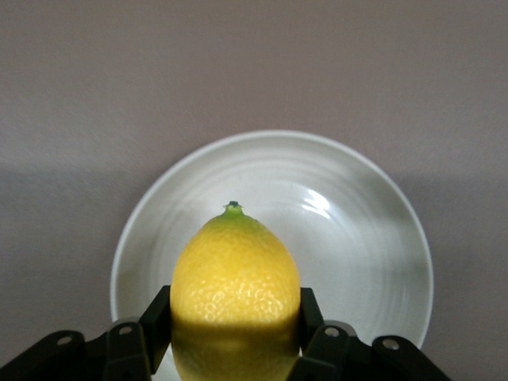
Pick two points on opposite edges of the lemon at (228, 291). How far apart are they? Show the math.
Actual span: about 5.6 cm
Endpoints: (171, 291), (299, 291)
Span in the image = 299 - 171 = 128 px
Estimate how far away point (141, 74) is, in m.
0.20
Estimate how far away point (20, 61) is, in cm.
19.5
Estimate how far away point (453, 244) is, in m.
0.22
